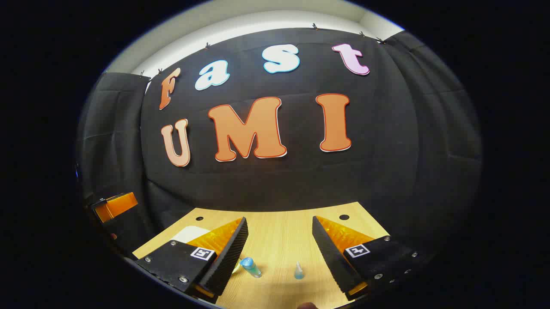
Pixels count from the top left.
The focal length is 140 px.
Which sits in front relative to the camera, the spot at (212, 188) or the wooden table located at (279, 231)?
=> It's the wooden table located at (279, 231).
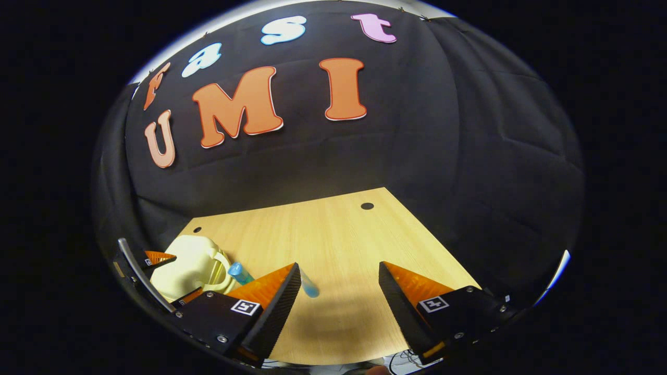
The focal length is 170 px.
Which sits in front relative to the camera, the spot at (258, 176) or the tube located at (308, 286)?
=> It's the tube located at (308, 286).
